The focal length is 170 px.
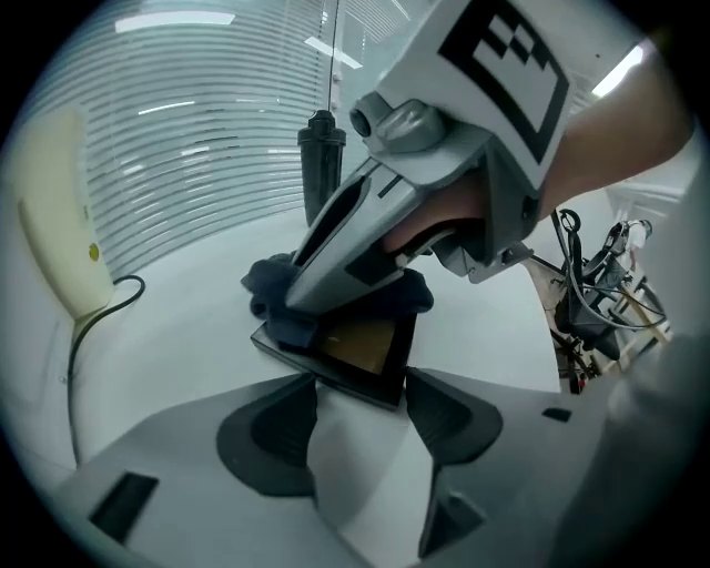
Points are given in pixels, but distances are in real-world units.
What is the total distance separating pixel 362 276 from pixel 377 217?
3.5 centimetres

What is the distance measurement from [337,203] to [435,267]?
0.189m

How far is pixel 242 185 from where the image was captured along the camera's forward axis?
1.055 ft

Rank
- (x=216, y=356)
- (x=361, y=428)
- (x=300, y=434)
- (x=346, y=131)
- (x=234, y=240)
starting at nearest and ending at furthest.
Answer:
(x=300, y=434), (x=361, y=428), (x=216, y=356), (x=234, y=240), (x=346, y=131)

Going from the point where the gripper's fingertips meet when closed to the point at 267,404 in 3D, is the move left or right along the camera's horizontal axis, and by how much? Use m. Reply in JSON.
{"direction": "left", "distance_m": 0.038}

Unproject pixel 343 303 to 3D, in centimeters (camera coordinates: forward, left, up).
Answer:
(11.2, 0.9, -1.2)

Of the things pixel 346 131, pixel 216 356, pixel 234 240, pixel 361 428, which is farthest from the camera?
pixel 346 131

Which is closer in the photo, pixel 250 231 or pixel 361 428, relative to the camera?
pixel 361 428

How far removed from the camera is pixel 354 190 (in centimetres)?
11.6

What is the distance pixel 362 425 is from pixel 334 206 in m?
0.156

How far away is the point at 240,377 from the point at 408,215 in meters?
0.153

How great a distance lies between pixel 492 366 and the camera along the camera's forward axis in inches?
4.63

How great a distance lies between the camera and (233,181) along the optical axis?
0.981ft

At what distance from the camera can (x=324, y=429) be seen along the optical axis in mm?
82

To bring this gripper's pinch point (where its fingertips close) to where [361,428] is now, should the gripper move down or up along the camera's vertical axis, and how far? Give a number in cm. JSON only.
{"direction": "down", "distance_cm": 3.5}

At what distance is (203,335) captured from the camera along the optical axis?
12.2cm

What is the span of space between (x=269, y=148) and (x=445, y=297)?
19.93 inches

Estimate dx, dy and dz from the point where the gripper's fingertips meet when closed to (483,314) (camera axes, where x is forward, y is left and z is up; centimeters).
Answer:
(6.0, -14.3, 1.9)

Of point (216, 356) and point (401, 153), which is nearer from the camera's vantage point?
point (401, 153)

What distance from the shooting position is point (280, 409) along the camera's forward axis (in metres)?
0.050

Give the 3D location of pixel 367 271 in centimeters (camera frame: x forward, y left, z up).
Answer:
(9.5, -0.7, 0.8)

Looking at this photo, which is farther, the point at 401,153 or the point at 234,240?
the point at 234,240

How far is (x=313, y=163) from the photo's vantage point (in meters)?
0.249

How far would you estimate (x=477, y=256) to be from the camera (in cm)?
8.8

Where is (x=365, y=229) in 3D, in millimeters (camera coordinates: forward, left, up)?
(79, -5, 28)

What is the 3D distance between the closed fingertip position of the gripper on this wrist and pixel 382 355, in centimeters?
1.2

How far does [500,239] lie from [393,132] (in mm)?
75
